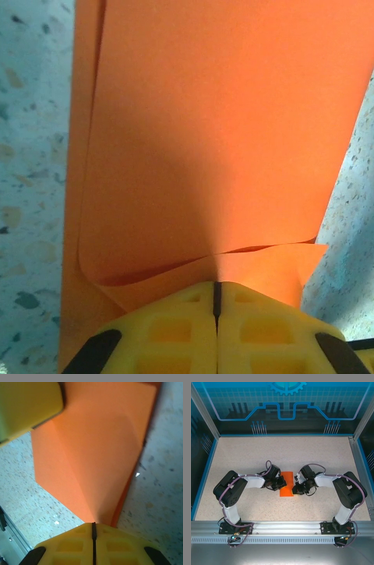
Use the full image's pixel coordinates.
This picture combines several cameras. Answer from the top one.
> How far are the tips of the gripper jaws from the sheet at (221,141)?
0.05 m
